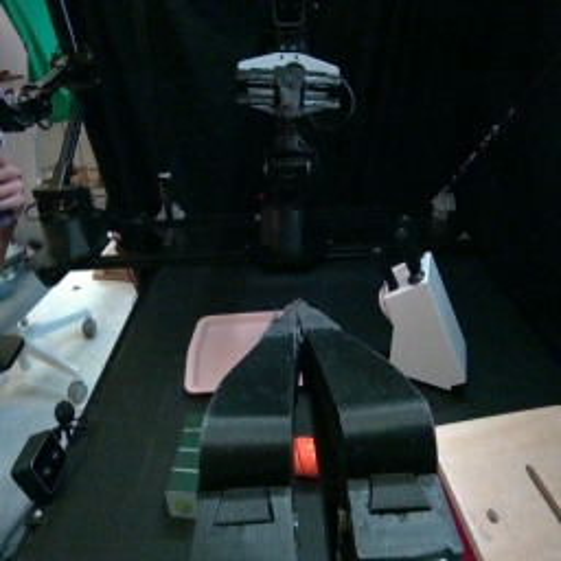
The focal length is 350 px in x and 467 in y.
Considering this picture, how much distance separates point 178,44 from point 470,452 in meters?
0.736

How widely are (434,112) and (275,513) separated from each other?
33.87 inches

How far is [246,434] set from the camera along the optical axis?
72 mm

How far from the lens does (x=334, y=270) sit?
0.778 m

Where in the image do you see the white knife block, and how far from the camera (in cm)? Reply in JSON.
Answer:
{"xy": [421, 323], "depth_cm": 49.7}

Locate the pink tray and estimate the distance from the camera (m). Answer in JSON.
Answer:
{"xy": [224, 353], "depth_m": 0.587}

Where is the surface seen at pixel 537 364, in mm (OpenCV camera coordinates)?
(410, 103, 546)

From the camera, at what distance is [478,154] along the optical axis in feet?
2.416

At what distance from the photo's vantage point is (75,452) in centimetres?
45.9

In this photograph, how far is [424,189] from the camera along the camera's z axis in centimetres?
86.1

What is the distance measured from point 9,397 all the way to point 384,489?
1786mm

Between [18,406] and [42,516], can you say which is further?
[18,406]

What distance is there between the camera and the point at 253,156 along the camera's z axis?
816 mm

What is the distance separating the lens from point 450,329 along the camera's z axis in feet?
1.646

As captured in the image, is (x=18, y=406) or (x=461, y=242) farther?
(x=18, y=406)

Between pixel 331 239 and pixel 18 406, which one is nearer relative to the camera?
pixel 331 239

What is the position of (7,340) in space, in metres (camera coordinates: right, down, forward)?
(-0.537, 0.091, 0.666)

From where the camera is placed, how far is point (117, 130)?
72.3cm

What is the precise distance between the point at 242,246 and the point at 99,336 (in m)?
1.139
